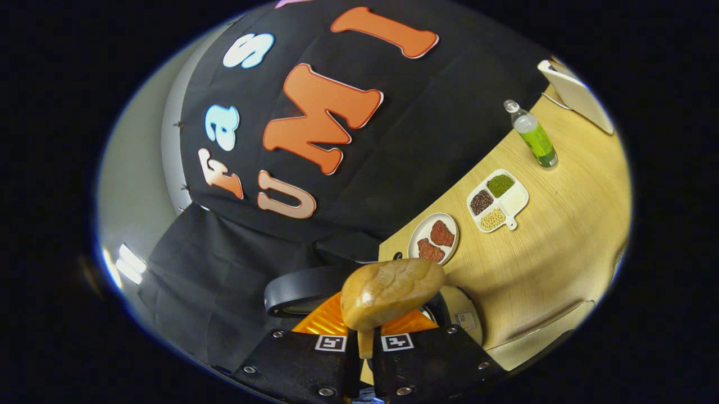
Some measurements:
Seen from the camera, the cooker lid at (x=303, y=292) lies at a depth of 15.1cm.
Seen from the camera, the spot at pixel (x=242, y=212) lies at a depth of 72.2cm.
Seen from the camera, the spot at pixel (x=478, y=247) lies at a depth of 36.4cm.
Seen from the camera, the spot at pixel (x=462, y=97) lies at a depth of 34.3cm.
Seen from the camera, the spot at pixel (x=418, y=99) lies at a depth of 38.2cm.
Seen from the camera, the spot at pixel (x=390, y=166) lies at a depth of 56.2cm.
